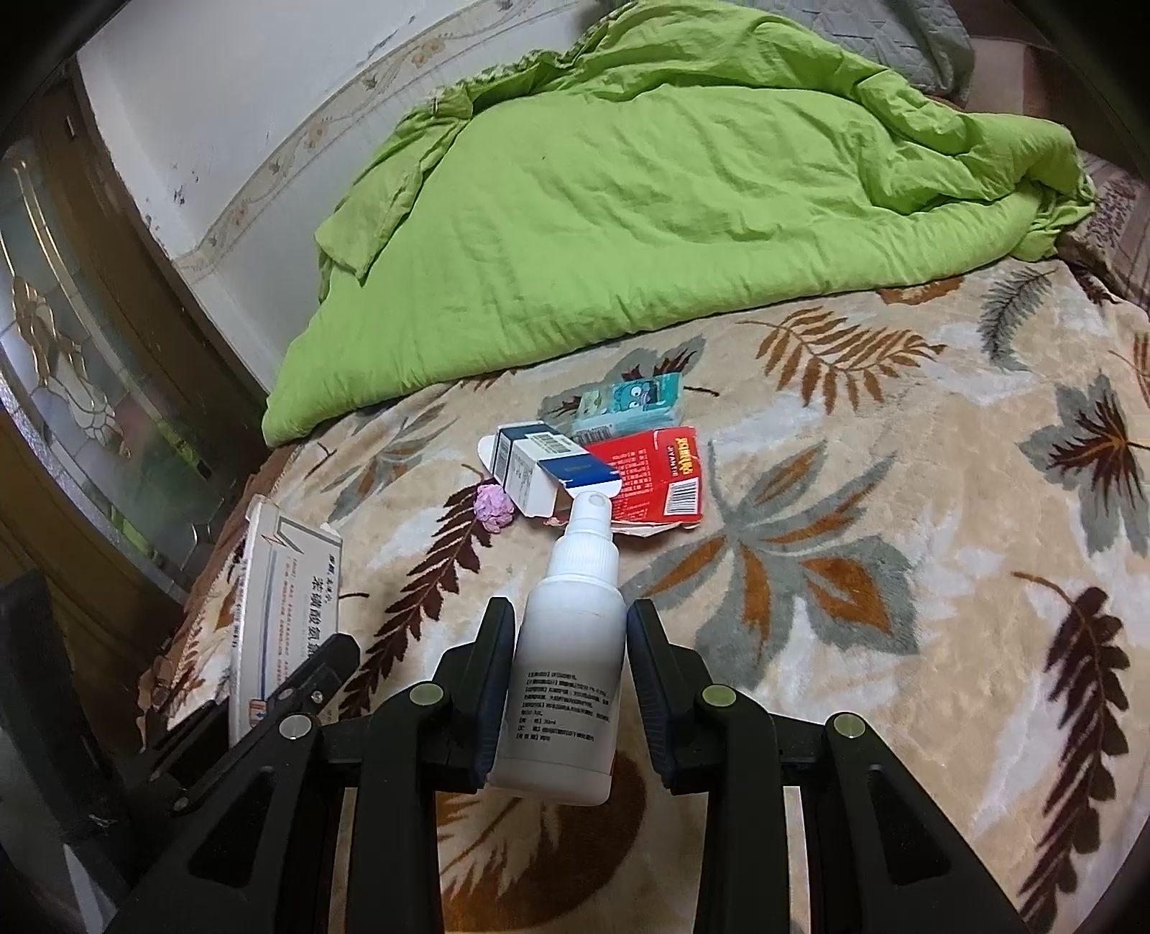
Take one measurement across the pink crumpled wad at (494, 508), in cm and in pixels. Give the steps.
True span ≈ 3.1 cm
Opposite edges: (477, 490), (509, 524)
Span in the image = √((509 - 477)² + (524 - 490)²) = 47 px
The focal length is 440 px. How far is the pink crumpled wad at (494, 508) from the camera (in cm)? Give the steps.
Depth = focal length × true span / span in the image = 440 × 3.1 / 47 = 29.0 cm
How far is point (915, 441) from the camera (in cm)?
18.1
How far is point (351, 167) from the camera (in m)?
0.64
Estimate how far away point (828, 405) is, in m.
0.24
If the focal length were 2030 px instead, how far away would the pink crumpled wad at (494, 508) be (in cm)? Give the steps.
Depth = focal length × true span / span in the image = 2030 × 3.1 / 47 = 133.9 cm
